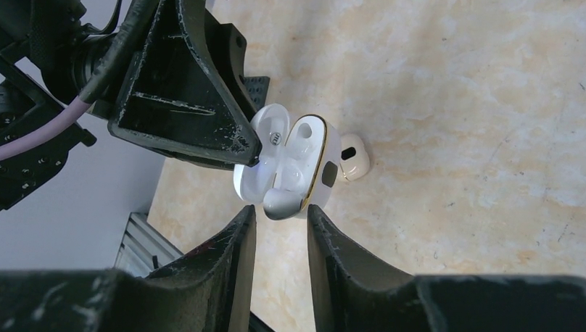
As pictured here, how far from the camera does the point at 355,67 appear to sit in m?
0.399

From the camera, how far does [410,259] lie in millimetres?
323

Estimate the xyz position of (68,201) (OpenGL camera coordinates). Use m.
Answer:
(-0.420, -0.066, -0.577)

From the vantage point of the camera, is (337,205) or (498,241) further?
(337,205)

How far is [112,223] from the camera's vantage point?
25.70 inches

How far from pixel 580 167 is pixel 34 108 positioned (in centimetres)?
41.4

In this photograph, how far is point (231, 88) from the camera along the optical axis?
19.8cm

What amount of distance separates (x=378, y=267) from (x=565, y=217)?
271 millimetres

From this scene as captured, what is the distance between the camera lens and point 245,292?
0.103 meters

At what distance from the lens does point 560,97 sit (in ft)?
0.888

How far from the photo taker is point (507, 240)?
0.277 metres

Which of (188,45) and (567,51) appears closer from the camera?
(188,45)

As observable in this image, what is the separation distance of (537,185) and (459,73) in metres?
0.130

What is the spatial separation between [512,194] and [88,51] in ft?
1.171

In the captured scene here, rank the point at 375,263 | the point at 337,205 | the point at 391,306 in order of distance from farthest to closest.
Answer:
1. the point at 337,205
2. the point at 375,263
3. the point at 391,306

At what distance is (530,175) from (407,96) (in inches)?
5.60

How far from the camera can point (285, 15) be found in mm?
490

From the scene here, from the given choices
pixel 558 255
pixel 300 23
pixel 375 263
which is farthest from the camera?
pixel 300 23

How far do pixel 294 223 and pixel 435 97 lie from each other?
0.743 ft

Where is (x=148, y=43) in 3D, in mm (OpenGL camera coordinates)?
(-80, 67, -171)

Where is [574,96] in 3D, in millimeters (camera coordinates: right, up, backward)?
(239, 59, -266)

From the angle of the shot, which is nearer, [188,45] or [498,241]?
[188,45]

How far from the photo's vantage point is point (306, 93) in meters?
0.440
